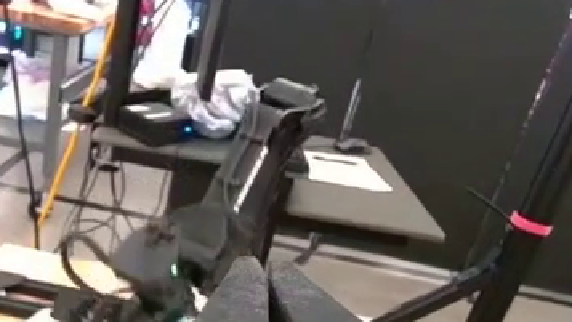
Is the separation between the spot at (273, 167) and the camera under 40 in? Yes
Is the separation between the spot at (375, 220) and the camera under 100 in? Yes
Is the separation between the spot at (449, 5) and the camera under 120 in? Yes
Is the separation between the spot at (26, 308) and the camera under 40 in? Yes
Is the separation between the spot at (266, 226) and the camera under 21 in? No
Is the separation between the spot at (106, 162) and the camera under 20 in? No
